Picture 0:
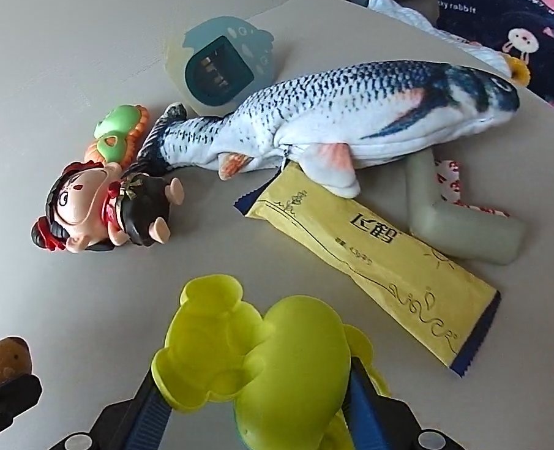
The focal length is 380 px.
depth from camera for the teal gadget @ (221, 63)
10.5 inches
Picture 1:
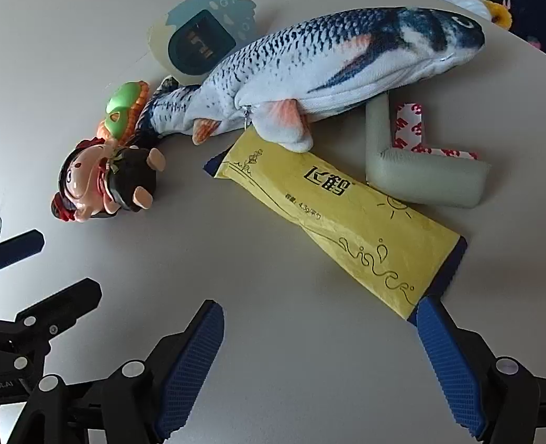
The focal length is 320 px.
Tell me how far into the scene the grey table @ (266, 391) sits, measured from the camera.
5.6 inches
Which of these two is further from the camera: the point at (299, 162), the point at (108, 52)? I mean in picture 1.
the point at (108, 52)
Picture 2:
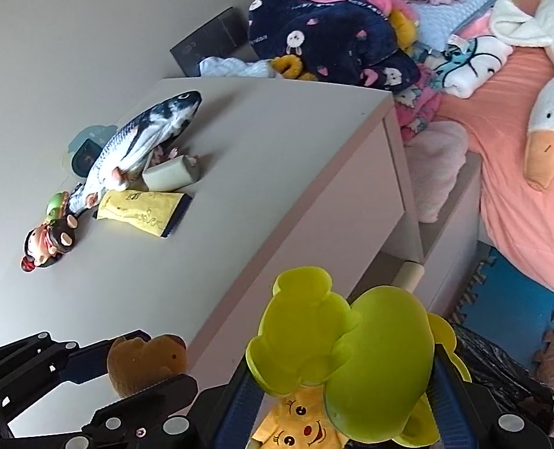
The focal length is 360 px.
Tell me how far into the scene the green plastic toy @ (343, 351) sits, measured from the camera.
4.0 inches
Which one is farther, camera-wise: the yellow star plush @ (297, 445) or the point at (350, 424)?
the yellow star plush @ (297, 445)
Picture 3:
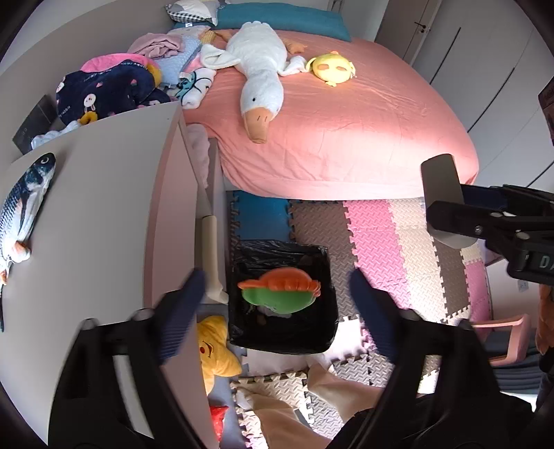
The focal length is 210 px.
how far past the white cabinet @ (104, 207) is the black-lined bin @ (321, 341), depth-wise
17.6 inches
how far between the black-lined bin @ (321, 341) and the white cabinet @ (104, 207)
26.8 inches
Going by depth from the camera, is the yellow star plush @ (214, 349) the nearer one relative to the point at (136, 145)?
no
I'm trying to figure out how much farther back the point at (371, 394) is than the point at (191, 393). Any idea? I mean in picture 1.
1.6 inches
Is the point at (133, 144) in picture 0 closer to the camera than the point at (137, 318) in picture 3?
no
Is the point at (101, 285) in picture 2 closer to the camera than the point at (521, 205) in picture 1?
no
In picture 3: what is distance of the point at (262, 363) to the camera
28.5 inches
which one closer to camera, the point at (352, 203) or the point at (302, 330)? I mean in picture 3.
the point at (302, 330)
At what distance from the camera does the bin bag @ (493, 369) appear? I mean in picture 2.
23.2 inches
